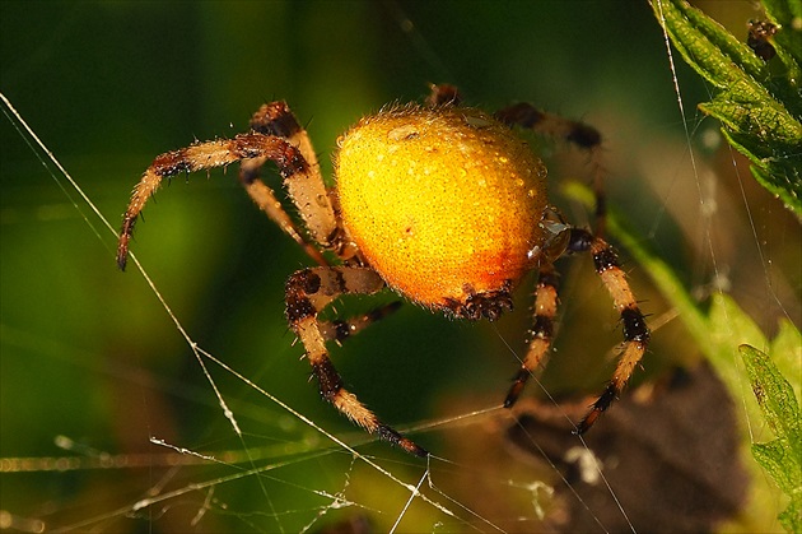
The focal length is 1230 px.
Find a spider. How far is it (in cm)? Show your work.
Pixel: (419, 227)
Endpoints: (155, 162), (625, 281)
Span in the image = √((625 - 155)² + (281 - 162)²) = 485 px
Real span ≈ 2.9 cm
Depth = focal length · real span / span in the image = 1230 · 2.9 / 485 = 7.4 cm
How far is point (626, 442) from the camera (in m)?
0.082
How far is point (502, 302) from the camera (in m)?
0.072
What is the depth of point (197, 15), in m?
0.099
